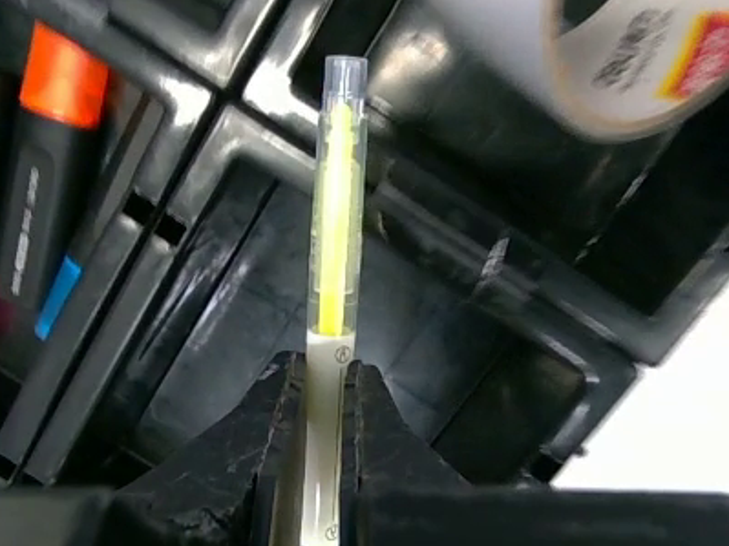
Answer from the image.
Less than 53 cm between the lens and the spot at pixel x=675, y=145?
Yes
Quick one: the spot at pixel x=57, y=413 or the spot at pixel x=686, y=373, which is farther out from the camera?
The spot at pixel x=686, y=373
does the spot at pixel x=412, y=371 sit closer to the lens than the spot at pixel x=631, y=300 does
No
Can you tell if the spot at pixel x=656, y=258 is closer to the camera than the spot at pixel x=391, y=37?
Yes
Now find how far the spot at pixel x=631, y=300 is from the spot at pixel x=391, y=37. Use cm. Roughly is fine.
About 12 cm
